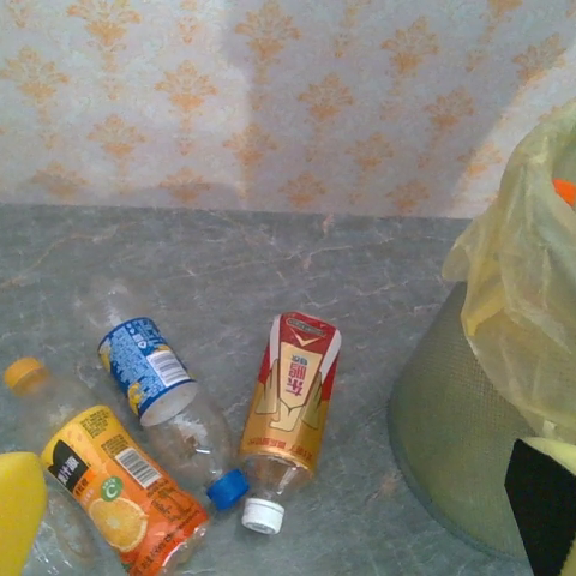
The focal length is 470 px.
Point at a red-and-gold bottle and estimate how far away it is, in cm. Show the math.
Pixel: (292, 402)
Edge pixels: (261, 533), (308, 316)
Size in pixels = √((308 - 261)² + (533 - 316)²) = 222 px
Real size ≈ 18.5 cm
Depth = focal length × real size / size in pixels = 470 × 18.5 / 222 = 39.2 cm
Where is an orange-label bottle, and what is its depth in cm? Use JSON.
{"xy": [118, 492], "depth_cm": 32.9}
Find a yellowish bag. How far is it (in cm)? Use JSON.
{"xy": [526, 312], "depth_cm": 22.4}
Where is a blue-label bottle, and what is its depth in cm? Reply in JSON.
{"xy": [148, 366], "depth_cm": 38.9}
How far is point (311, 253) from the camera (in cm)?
57.5
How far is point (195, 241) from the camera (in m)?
0.558
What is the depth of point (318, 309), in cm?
52.6
